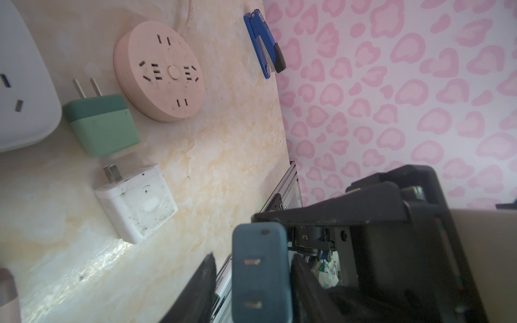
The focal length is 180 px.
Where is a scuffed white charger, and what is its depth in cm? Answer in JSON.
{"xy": [135, 201], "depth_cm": 17.0}
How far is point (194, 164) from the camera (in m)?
0.274
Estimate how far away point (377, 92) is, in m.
0.537
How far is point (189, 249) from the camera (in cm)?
25.9
